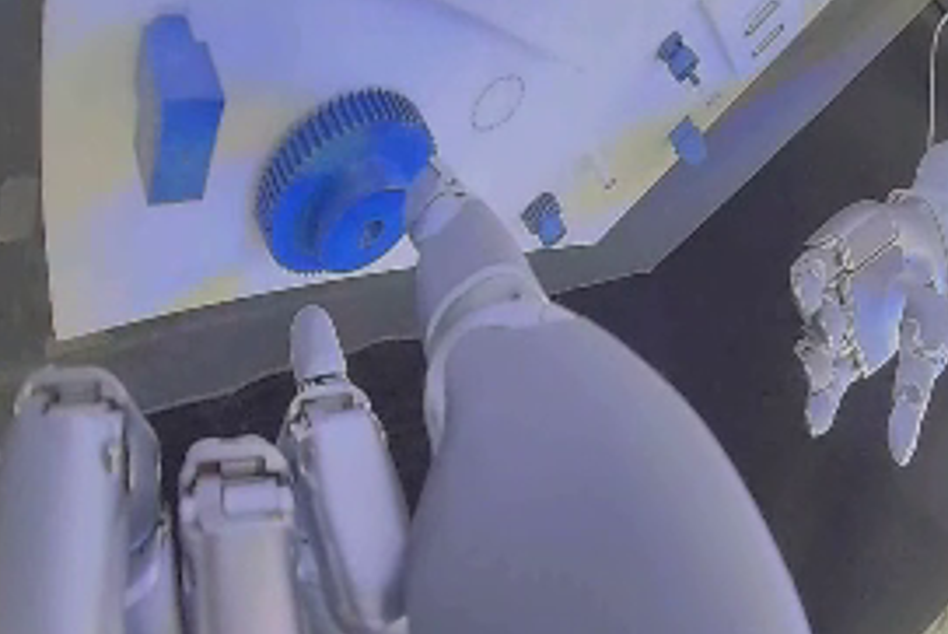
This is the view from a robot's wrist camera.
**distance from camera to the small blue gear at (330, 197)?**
roughly 12.5 centimetres

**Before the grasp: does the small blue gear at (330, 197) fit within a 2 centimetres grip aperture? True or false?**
false

